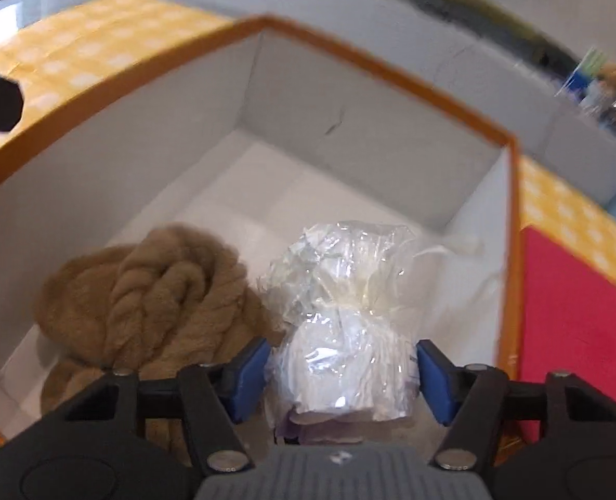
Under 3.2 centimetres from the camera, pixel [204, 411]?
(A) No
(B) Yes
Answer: A
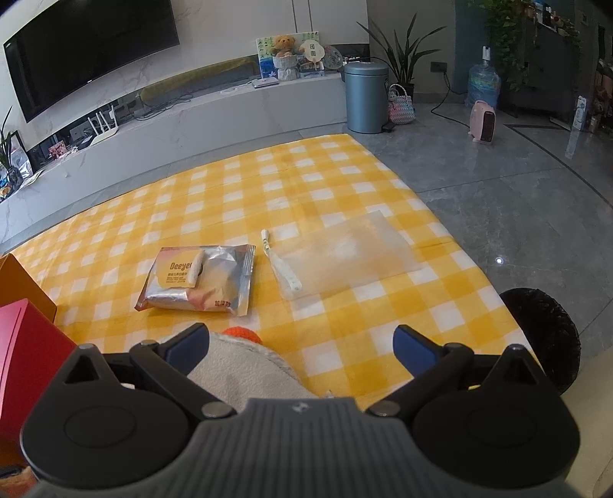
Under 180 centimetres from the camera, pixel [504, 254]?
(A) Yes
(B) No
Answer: A
